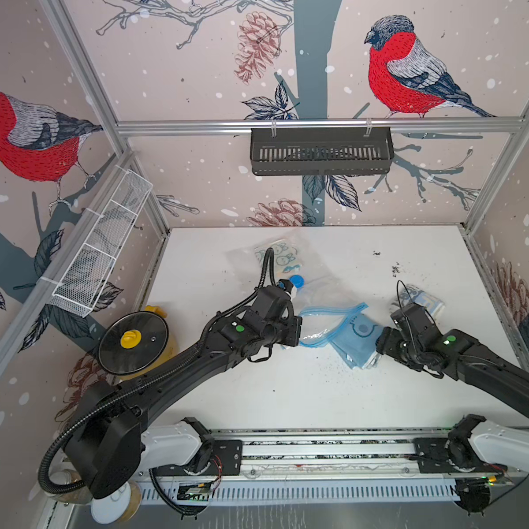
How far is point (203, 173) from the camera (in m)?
1.092
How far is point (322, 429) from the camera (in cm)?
80.8
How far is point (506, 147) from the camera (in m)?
0.999
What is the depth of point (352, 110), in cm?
93.8
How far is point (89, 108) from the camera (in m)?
0.873
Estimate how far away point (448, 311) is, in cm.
98.1
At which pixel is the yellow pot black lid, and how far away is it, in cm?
(133, 340), 79.1 cm
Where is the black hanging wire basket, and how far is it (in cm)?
(274, 151), 95.4 cm
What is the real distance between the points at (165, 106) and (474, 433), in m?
1.106
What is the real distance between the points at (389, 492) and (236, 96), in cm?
106.0
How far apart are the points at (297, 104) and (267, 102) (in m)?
0.085
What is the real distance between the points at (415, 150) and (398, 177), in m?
0.107
